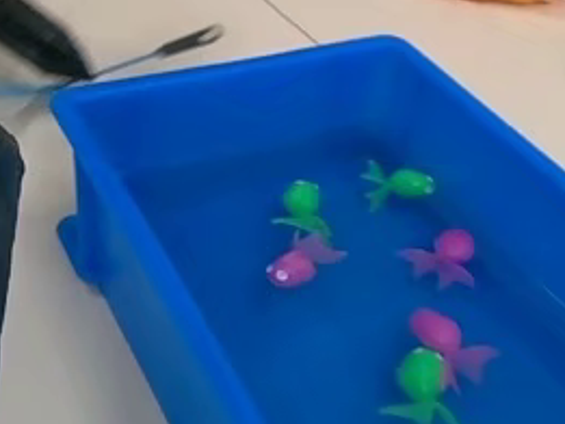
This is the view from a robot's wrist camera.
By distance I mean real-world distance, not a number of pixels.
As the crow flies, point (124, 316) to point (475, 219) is 0.186 metres.
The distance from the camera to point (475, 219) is 0.438 metres.
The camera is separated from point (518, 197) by 0.417 metres.
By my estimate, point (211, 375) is 0.275 metres from the camera.
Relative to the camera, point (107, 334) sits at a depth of 0.373 metres.
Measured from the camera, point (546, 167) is 0.402 metres away.
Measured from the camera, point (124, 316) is 0.363 metres away.
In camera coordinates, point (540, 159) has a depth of 0.408 metres.
